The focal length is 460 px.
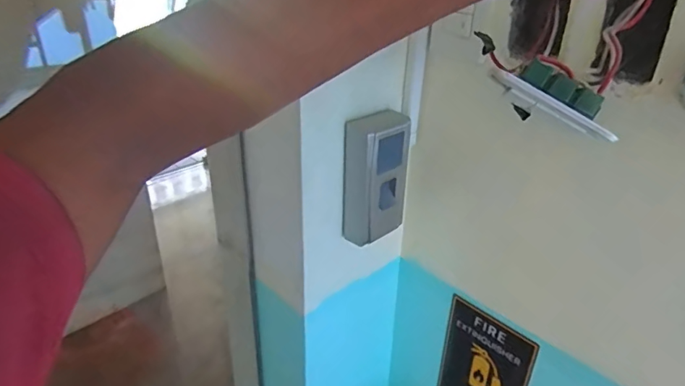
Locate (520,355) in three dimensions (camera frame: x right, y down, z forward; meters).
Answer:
(0.225, 0.205, 0.570)

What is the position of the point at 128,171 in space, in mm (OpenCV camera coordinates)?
(-99, -10, 219)

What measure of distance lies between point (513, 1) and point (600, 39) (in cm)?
9.4

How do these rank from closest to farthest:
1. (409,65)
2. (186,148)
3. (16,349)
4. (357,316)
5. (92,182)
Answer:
(16,349) → (92,182) → (186,148) → (409,65) → (357,316)

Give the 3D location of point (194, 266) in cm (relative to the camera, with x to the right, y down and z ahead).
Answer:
(-67.3, 33.9, 216.4)

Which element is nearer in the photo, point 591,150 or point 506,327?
point 591,150

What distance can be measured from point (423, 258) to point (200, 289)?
1.691 m

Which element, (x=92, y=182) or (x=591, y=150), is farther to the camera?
(x=591, y=150)

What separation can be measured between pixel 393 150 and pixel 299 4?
1.064ft

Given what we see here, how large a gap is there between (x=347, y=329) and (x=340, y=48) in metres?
0.516

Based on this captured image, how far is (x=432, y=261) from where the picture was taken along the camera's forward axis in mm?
620

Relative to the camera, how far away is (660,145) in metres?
0.393

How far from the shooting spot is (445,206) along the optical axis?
0.586m

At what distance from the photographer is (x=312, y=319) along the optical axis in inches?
23.19

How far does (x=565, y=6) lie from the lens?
1.331ft

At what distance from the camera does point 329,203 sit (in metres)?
0.538

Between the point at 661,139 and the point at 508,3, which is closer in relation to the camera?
the point at 661,139

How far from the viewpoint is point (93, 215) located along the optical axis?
0.218 metres

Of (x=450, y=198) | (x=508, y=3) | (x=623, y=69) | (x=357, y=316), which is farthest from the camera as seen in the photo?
(x=357, y=316)

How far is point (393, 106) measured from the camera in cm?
54.4

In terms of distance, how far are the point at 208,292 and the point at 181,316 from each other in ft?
0.476

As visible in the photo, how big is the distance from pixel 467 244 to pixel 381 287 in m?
0.158

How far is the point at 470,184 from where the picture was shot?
555mm
